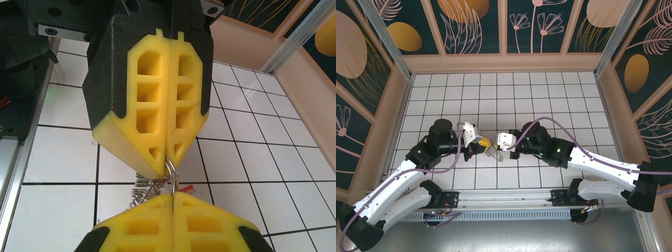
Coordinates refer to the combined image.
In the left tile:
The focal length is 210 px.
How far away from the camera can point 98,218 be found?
0.293 m

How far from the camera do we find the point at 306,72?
2.278 feet

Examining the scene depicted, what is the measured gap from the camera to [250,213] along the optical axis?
385 mm

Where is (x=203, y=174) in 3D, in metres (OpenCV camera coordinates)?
(0.068, 0.088, 0.399)

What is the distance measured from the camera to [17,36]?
263 mm

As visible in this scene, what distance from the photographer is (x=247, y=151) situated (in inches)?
18.82

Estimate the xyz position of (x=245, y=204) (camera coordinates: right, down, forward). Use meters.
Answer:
(0.149, 0.145, 0.393)

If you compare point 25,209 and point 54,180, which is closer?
point 25,209

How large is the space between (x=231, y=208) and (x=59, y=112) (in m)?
0.354

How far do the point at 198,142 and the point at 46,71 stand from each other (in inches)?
13.36

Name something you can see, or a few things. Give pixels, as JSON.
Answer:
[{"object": "keyring", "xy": [172, 177]}, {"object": "keys", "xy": [142, 189]}]

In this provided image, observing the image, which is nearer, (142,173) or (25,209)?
(142,173)

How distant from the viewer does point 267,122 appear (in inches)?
22.63

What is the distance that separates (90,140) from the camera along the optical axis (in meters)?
0.356

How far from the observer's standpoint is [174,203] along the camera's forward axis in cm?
7.9

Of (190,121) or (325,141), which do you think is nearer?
(190,121)

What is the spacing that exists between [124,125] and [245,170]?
41.6 cm

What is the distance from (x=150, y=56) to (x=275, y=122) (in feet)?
1.943
